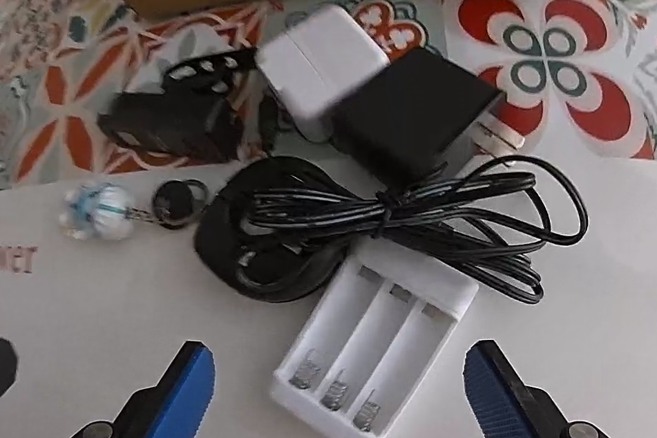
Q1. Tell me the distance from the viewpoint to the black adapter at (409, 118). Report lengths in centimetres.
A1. 14.0 cm

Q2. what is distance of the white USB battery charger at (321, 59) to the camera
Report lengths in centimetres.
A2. 15.6 cm

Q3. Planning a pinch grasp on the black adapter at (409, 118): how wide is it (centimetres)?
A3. 4.6 cm

